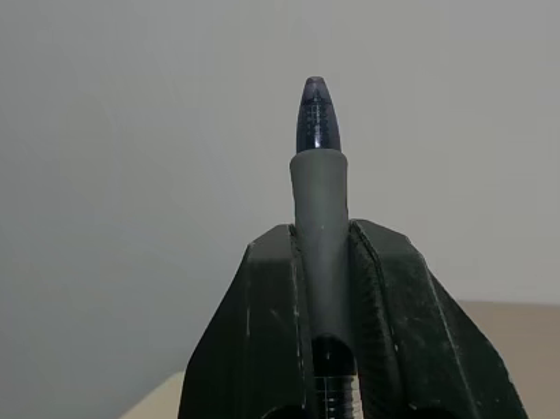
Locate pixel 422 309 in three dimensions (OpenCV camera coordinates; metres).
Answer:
(0.018, 0.012, 0.067)

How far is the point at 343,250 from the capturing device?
0.294ft

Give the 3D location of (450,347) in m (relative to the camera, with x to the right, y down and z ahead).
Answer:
(0.020, 0.016, 0.063)

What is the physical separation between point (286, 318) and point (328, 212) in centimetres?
2.9

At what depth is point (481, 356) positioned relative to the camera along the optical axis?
6.3cm

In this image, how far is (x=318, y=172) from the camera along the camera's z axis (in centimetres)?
9.7

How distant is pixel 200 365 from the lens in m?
0.064

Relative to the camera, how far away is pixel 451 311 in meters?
0.067

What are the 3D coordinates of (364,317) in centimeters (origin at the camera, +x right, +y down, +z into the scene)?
(1.2, 1.5, 7.4)

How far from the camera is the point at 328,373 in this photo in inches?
3.25

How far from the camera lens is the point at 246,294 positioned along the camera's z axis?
72 mm

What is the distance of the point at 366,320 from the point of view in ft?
0.240

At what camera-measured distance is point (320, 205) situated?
9.3cm
